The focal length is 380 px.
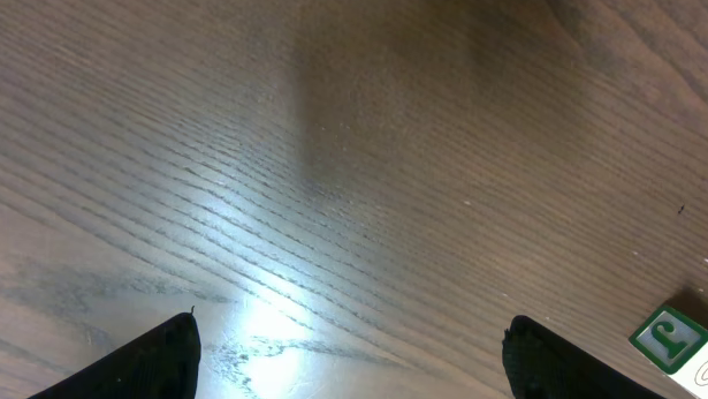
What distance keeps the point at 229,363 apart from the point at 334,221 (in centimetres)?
10.0

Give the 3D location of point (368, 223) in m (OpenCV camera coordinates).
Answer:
(0.007, 0.012, 0.187)

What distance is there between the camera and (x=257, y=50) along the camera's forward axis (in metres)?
0.162

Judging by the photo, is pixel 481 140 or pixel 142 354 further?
pixel 481 140

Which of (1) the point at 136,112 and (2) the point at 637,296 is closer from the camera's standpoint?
(1) the point at 136,112

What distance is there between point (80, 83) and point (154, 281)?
0.319ft

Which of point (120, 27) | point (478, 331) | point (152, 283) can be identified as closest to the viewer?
point (120, 27)

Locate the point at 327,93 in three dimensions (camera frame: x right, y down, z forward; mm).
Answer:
(-12, -48, 169)

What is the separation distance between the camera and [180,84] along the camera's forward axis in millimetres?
164

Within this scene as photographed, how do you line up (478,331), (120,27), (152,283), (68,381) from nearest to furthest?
(68,381), (120,27), (152,283), (478,331)

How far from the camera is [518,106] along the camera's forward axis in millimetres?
177

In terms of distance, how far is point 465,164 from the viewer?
0.182 m

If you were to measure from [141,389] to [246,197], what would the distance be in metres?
0.116

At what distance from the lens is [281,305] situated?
0.195 metres

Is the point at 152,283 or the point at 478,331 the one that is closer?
the point at 152,283

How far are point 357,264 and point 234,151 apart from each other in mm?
82

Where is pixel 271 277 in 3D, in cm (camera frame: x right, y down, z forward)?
(-4.2, 4.0, 19.1)

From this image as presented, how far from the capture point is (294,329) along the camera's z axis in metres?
0.200

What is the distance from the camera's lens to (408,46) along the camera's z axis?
0.167 m

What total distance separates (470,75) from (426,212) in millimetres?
68

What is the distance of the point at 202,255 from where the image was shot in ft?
0.608

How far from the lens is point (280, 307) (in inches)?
7.71

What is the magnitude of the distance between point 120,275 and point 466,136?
0.603 ft
